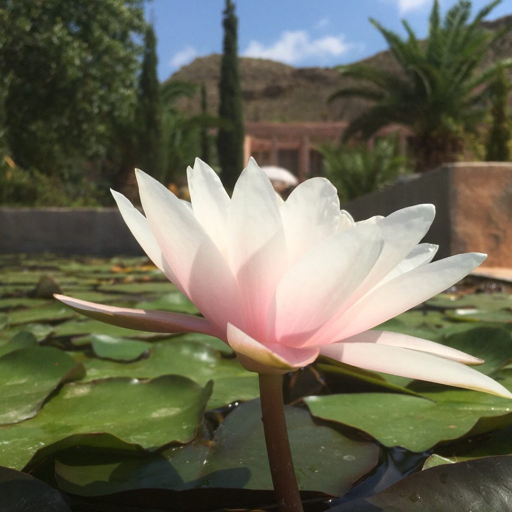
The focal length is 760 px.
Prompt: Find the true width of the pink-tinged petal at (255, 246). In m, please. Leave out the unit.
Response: 0.021

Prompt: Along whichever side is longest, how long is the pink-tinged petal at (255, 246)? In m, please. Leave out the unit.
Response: 0.068

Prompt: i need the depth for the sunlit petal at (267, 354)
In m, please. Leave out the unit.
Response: 0.281

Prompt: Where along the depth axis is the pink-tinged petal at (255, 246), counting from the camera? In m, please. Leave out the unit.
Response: 0.287

